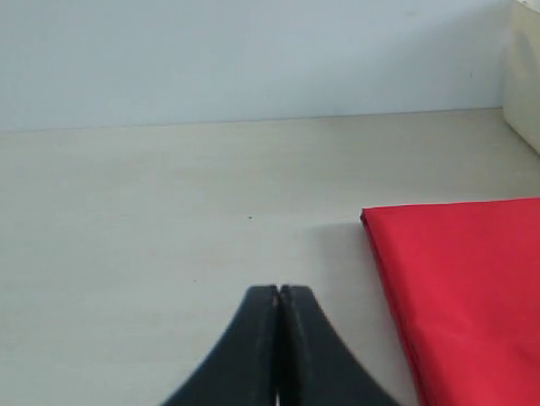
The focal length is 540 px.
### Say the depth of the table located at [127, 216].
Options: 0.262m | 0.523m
0.523m

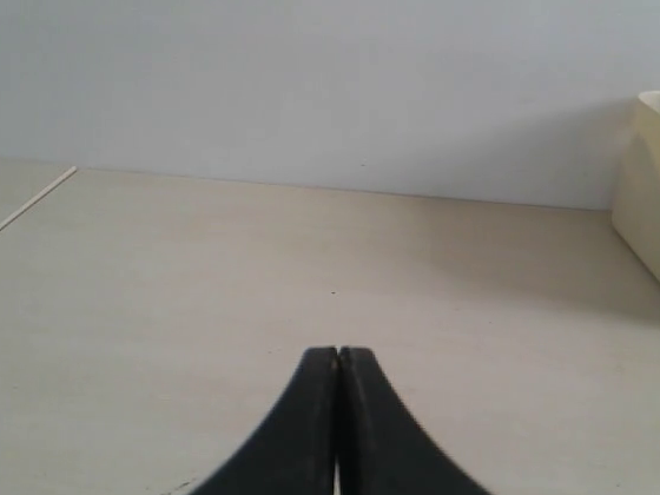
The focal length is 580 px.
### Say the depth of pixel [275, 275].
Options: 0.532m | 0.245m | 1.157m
0.532m

